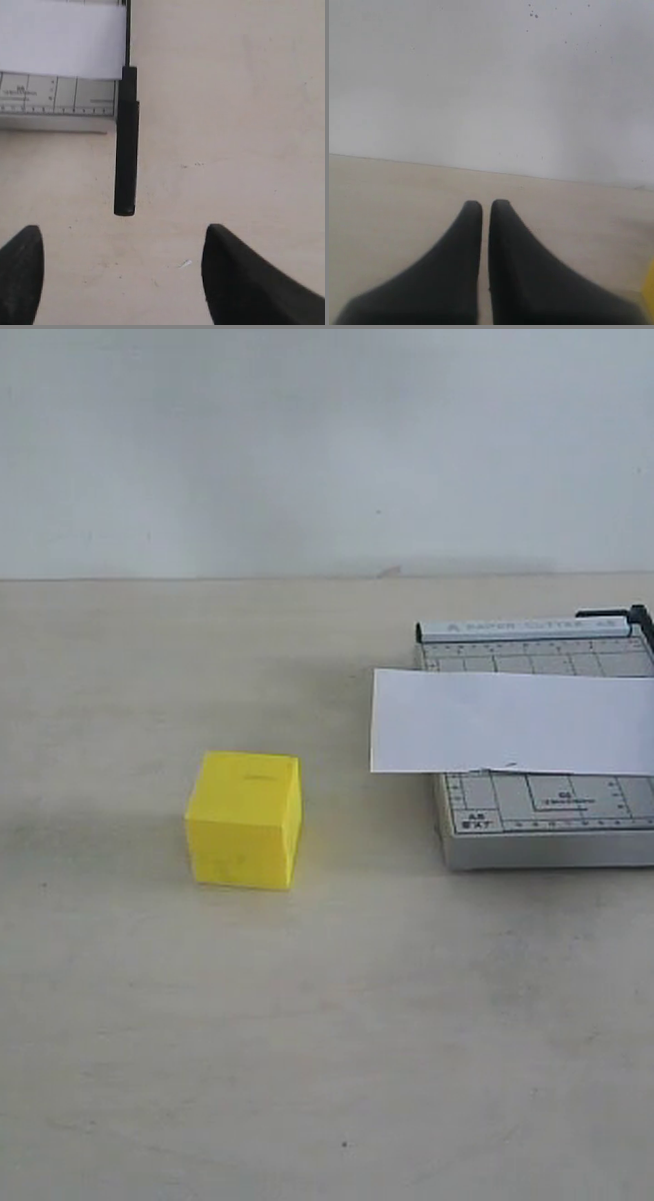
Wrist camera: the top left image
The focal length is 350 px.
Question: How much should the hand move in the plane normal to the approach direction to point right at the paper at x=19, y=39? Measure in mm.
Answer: About 113 millimetres left and 56 millimetres up.

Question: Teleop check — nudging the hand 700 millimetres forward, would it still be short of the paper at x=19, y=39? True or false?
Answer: false

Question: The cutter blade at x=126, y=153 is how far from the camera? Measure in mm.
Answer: Looks like 293 millimetres.

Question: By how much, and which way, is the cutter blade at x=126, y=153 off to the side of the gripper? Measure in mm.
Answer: It comes to 4 millimetres right.

